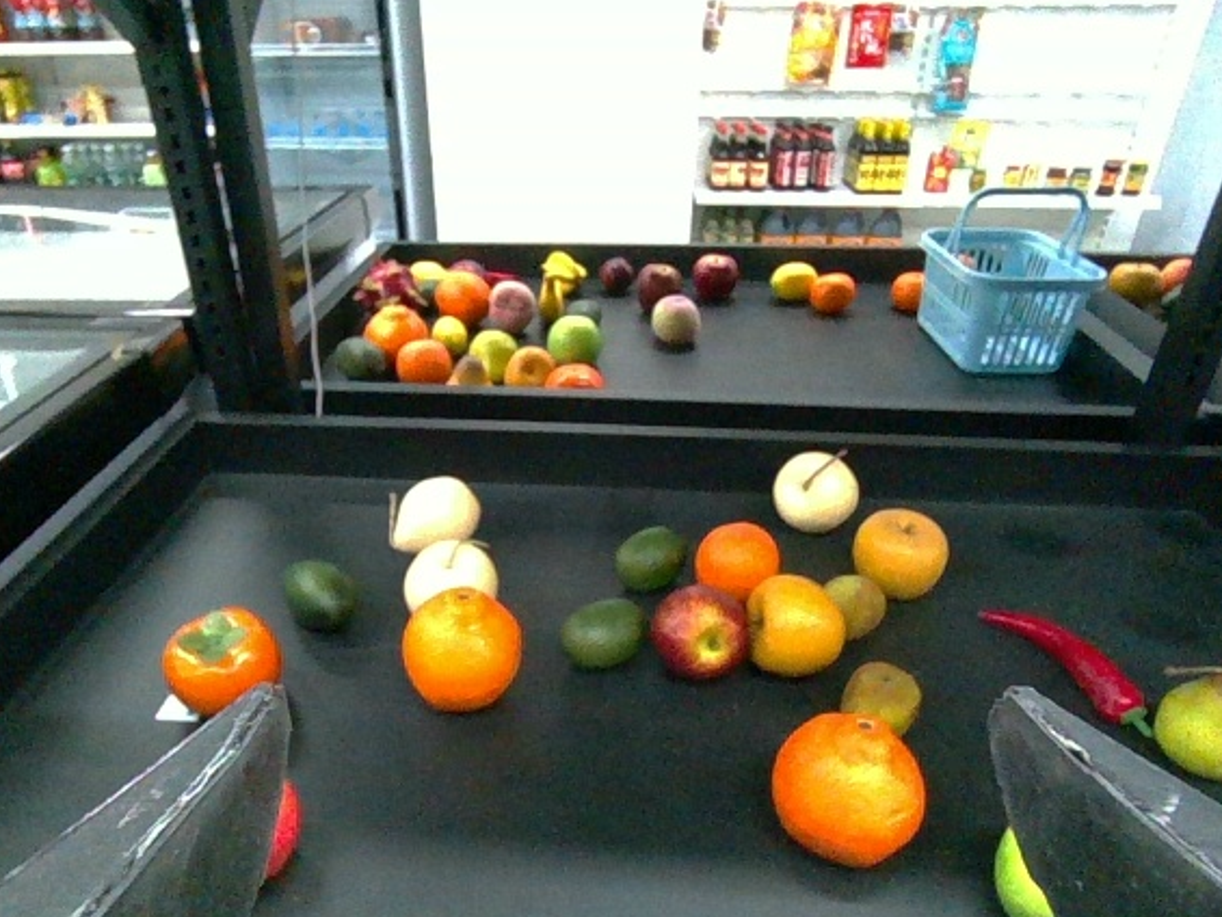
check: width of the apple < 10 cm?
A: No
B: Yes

B

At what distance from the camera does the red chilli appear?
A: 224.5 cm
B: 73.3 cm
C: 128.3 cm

B

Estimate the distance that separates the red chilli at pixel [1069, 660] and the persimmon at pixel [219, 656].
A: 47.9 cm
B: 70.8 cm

B

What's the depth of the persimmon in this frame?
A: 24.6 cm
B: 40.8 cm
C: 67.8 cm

C

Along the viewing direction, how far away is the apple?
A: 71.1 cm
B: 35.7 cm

A

